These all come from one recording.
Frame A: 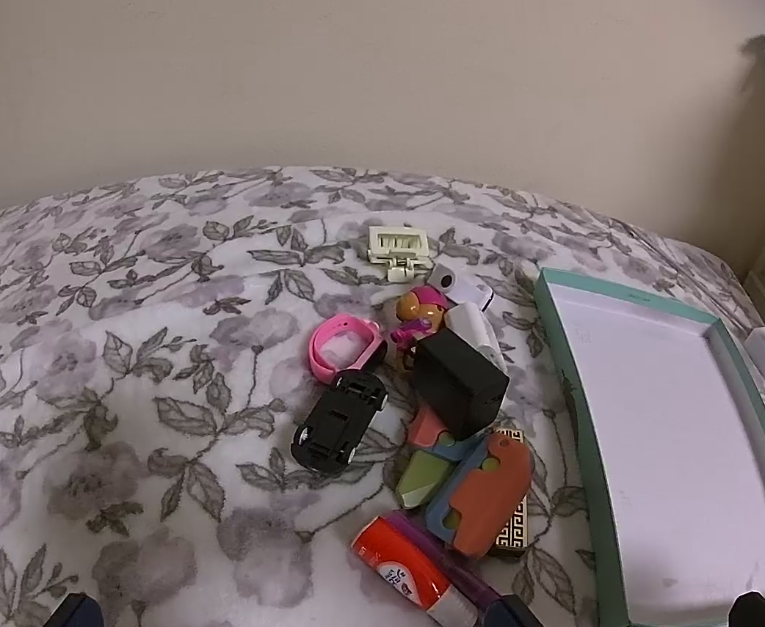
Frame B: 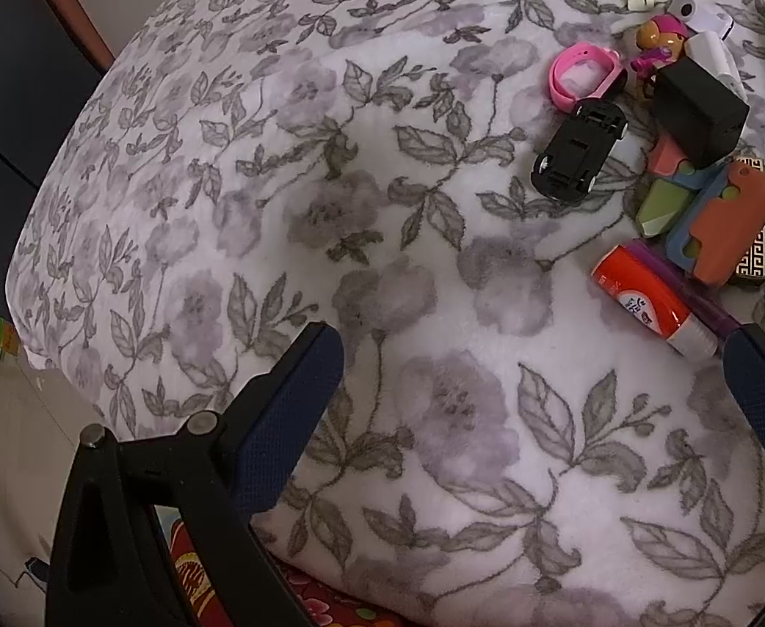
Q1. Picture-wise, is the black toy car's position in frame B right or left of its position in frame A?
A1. Right

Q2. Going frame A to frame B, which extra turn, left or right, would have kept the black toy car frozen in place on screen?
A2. Right

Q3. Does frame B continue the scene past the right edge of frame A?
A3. No

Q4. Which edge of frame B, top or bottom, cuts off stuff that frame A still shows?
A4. Top

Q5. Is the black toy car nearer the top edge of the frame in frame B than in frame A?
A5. Yes

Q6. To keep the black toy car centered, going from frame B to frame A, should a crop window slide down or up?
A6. Down

